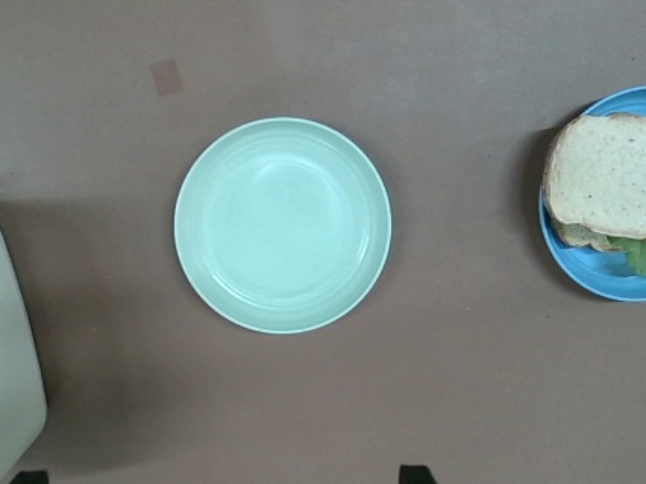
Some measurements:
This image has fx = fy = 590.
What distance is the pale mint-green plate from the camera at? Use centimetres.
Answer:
about 55.8 cm
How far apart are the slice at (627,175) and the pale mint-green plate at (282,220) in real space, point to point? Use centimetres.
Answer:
about 30.3 cm
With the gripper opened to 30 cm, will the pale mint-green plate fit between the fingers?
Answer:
yes
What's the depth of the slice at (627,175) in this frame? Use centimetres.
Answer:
about 50.3 cm
